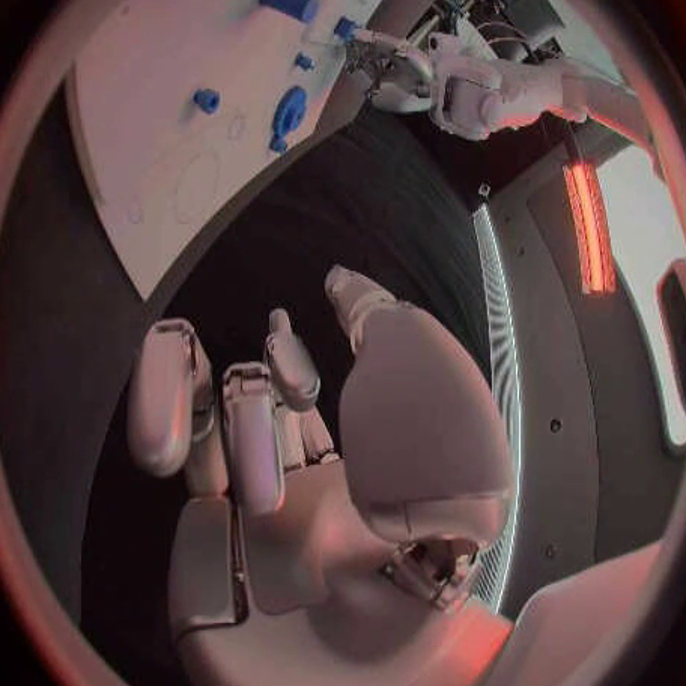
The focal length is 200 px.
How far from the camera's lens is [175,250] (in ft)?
0.542

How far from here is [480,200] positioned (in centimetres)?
238.6

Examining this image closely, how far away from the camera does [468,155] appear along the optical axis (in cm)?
206.0

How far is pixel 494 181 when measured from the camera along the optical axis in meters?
2.168

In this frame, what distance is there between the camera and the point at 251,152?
7.72 inches

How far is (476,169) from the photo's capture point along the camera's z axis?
214.8 cm

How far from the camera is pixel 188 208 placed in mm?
150

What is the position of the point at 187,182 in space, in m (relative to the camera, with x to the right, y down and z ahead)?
(-0.136, -0.113, 0.126)

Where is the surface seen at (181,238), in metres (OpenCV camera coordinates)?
(-0.172, -0.090, 0.165)

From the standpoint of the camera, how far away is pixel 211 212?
197mm

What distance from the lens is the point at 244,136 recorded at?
15.9 centimetres
